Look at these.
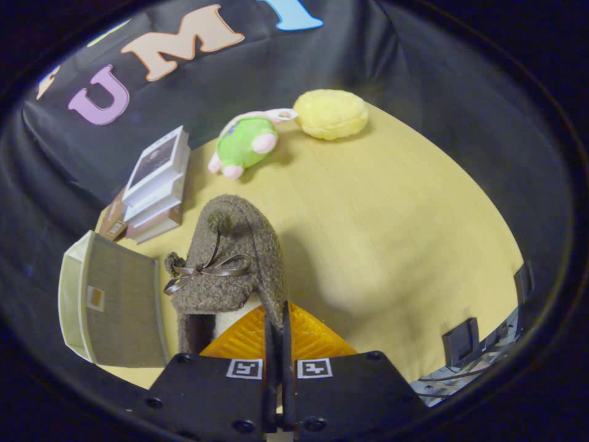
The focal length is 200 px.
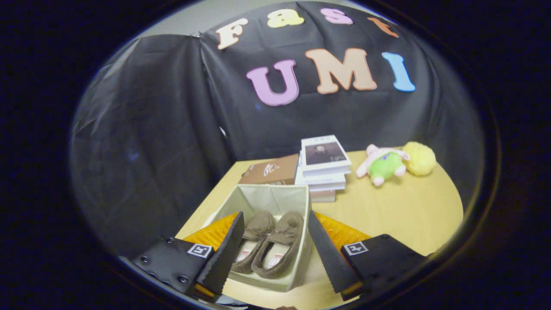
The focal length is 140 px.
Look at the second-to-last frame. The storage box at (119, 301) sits 21.2 centimetres from the camera.
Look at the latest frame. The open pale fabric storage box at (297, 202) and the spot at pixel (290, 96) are 71.3 centimetres apart.
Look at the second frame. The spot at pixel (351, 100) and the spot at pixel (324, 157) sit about 48.3 centimetres from each other.
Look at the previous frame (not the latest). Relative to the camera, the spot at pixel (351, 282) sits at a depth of 27.3 centimetres.
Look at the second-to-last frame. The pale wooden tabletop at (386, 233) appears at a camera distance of 30.1 centimetres.
